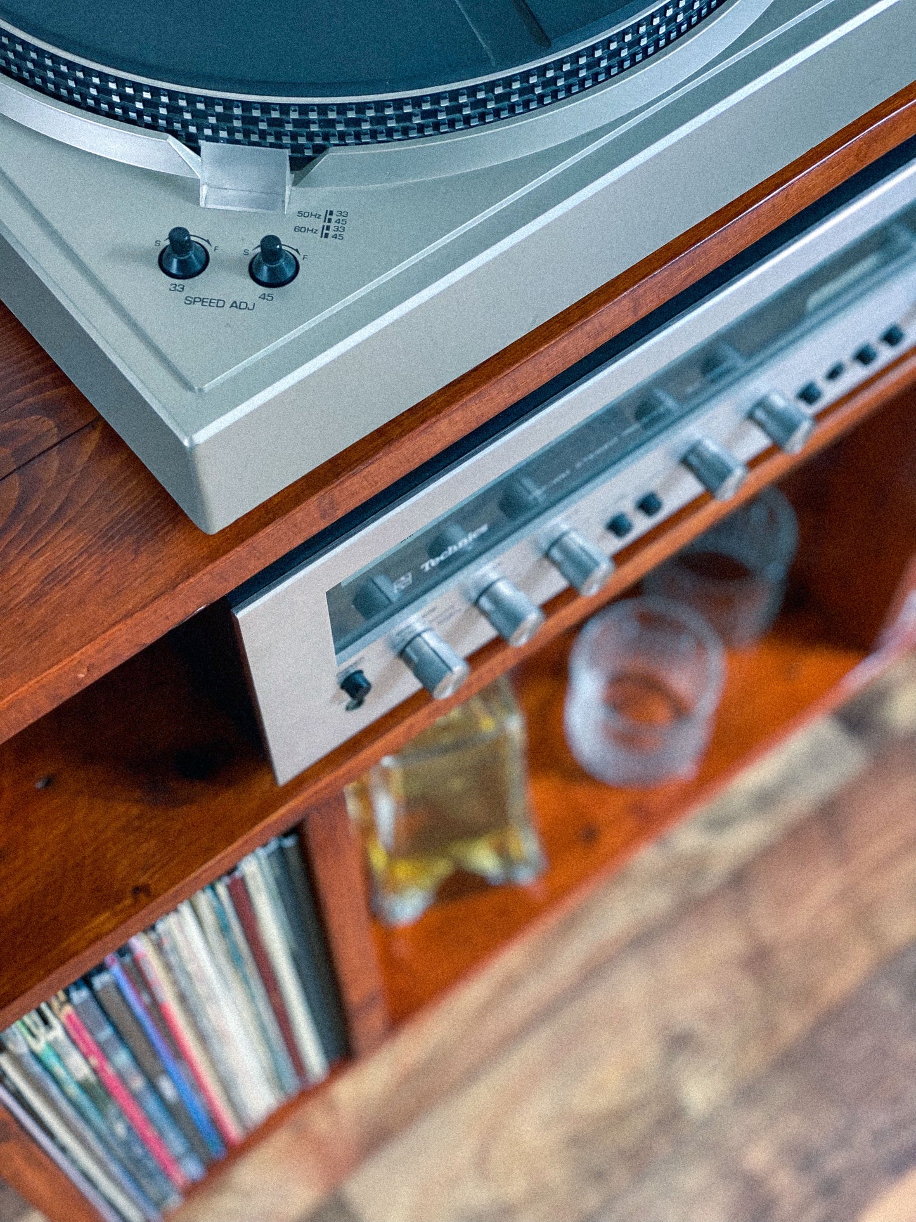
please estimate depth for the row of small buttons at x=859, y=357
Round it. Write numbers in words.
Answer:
one hundred twenty-five centimetres
